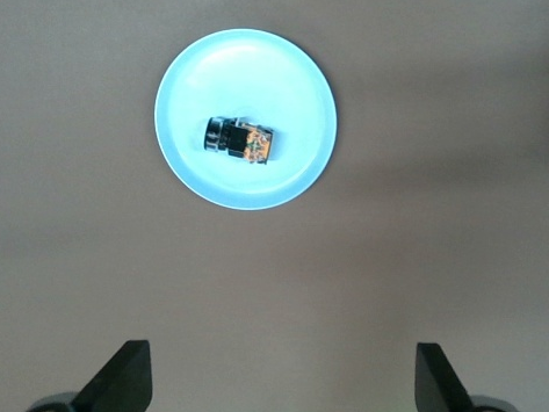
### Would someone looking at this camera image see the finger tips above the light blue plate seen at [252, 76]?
no

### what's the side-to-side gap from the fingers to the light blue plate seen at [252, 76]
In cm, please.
left 5.0

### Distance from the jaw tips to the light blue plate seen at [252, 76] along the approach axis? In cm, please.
31.1

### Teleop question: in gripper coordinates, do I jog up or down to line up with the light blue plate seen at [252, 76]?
up

